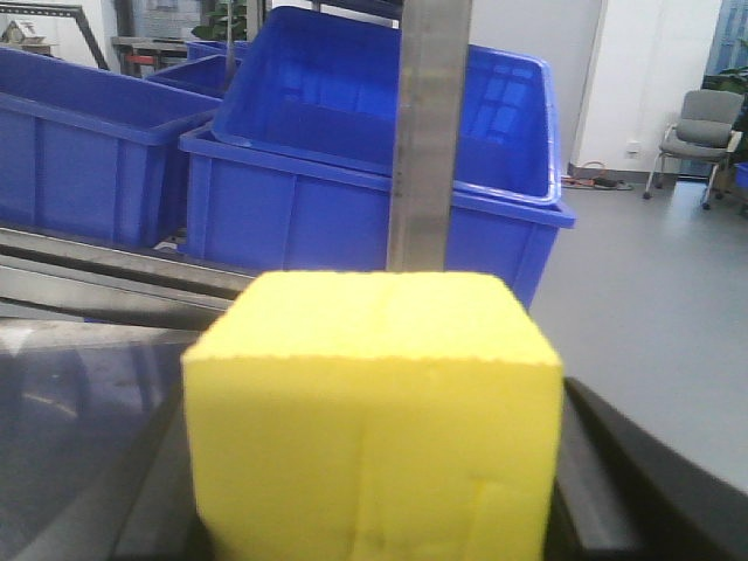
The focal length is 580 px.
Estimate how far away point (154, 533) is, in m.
0.074
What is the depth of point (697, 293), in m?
2.707
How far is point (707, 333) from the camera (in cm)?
232.9
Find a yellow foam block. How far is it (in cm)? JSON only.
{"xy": [375, 414], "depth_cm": 7.5}
